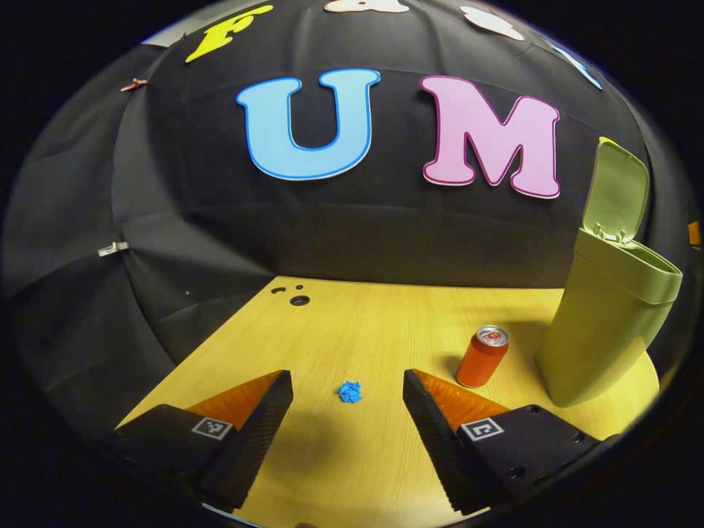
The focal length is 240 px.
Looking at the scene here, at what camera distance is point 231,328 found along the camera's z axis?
18.16 inches

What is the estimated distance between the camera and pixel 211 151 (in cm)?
46.4

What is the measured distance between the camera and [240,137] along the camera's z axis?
1.453 feet

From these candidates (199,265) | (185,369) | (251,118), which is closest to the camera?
(185,369)

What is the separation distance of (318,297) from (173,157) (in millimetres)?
641

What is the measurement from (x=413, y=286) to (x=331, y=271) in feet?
0.776

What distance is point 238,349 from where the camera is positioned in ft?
1.298

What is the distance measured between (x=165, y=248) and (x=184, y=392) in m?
0.474

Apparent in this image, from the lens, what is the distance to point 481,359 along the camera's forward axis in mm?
275

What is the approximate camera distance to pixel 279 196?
0.521 meters

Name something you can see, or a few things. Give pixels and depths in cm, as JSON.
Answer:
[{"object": "light wooden tabletop", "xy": [345, 323], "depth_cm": 49.3}]

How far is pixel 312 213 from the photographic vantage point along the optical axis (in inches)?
21.26

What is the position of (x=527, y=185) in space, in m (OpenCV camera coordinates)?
(0.397, -0.206, 0.394)

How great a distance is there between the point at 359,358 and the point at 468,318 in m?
0.278

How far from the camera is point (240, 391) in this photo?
0.343ft

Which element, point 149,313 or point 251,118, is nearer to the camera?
point 251,118

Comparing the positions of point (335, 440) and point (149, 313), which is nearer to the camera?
point (335, 440)

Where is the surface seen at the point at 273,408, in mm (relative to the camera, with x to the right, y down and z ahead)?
(-43, 90, 102)
